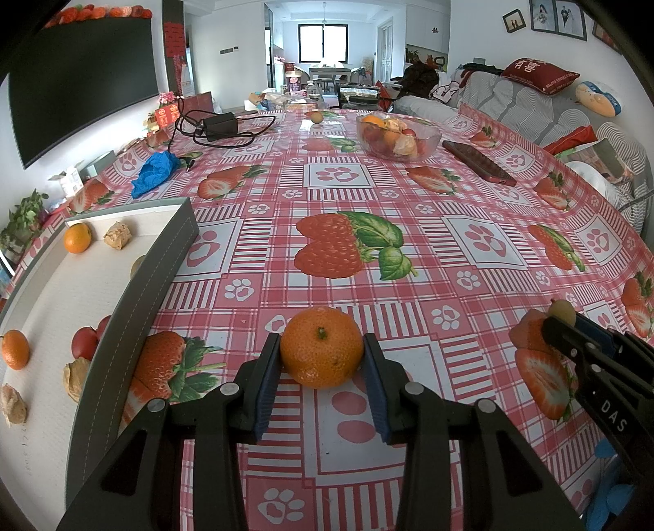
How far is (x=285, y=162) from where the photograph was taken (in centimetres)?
29.4

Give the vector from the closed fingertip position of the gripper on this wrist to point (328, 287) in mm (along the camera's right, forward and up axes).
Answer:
(5, 25, 29)

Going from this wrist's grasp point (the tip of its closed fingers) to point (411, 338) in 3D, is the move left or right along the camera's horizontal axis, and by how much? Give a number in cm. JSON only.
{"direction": "right", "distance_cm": 5.1}

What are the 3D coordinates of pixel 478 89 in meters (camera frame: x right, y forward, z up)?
(1.478, 1.492, 1.774)

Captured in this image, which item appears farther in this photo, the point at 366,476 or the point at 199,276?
the point at 199,276

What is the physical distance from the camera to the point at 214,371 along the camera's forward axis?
0.117 m

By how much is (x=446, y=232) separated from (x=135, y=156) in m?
0.526

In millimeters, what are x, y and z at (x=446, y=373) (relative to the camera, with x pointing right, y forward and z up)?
(67, 114, -50)

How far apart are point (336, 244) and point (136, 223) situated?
0.188m

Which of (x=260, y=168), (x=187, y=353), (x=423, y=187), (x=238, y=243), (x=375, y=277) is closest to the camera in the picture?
(x=187, y=353)

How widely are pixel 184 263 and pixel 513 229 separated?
1.035 ft

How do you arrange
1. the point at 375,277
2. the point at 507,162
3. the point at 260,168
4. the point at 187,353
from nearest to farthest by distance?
the point at 187,353
the point at 375,277
the point at 260,168
the point at 507,162

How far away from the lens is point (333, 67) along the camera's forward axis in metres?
4.120

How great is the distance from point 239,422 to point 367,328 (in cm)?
8.9

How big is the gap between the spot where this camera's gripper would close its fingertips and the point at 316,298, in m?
0.030

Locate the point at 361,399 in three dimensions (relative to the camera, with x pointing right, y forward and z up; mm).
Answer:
(20, 109, -57)

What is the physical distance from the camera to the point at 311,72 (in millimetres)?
4230

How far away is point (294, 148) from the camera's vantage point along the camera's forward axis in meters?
0.335

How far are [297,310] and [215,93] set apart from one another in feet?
16.271

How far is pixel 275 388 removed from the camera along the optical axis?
95 millimetres

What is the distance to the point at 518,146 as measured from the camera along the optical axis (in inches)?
13.48

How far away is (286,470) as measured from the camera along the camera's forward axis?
8.5 cm

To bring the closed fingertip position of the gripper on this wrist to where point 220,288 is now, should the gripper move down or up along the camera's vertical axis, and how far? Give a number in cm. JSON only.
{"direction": "up", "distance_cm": 2.9}

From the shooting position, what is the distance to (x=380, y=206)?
22.2cm

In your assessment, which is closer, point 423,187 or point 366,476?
point 366,476

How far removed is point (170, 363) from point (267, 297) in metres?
0.072

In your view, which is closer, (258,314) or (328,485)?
(328,485)
